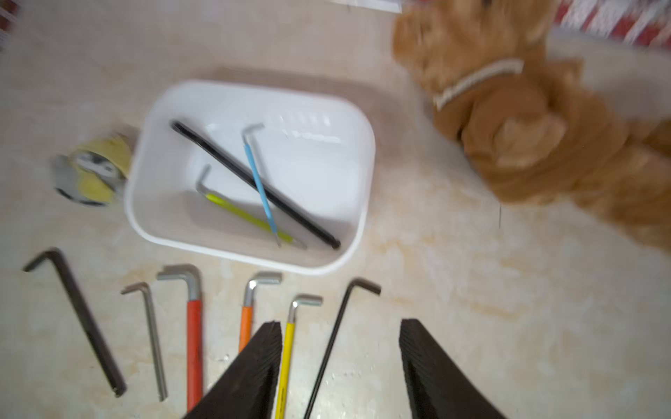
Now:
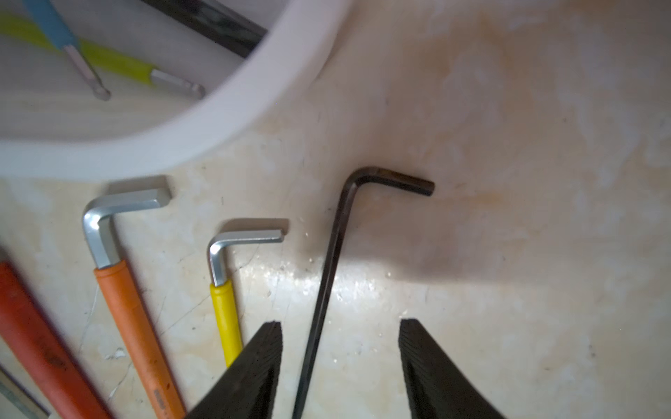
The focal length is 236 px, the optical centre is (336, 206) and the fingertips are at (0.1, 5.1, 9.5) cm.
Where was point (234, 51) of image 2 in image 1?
[324, 241]
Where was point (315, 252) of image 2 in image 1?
[332, 314]
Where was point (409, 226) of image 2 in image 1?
[371, 307]
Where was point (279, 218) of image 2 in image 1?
[320, 295]
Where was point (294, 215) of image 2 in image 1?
[326, 295]
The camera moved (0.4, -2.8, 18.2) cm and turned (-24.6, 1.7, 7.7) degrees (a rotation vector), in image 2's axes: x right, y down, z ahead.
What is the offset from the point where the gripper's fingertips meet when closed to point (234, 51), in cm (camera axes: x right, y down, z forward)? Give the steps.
In image 1: (324, 241)
Lens distortion: small, but non-square pixels can throw off triangulation
Depth ~ 9.2 cm
Right of the camera ~ -4.0 cm
Down from the camera ~ -5.6 cm
From the fingertips = (right, down, depth) - fingertips = (-4.0, -5.6, 9.2) - (0.1, 5.1, 9.5) = (-4.1, -10.7, -0.3) cm
Between the fingers? no
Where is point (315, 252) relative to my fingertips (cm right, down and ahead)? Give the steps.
In image 1: (332, 314)
Lens distortion: small, but non-square pixels can throw off triangulation
Depth ~ 11.4 cm
Right of the camera = (x - centre x) * depth / focal length = (315 - 336) * 11.4 / 236 = -1.0 cm
Down from the camera = (y - centre y) * depth / focal length = (252 - 206) * 11.4 / 236 = 2.2 cm
From the fingertips = (right, down, depth) - fingertips = (-1.0, 2.2, 11.4) - (0.1, 5.1, 9.5) = (-1.1, -2.9, 1.9) cm
Between the fingers? no
